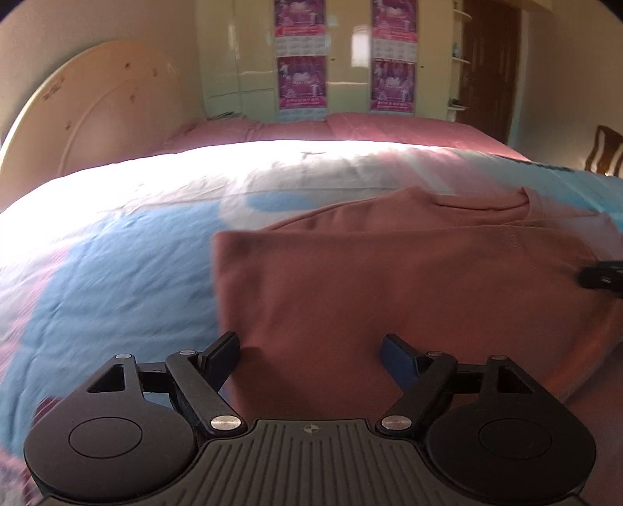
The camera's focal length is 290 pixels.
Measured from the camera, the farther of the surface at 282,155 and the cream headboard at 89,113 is the cream headboard at 89,113.
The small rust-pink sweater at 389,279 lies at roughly 0.17 m from the camera.
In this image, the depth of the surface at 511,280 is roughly 0.17 m.
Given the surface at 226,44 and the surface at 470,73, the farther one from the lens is the surface at 470,73.
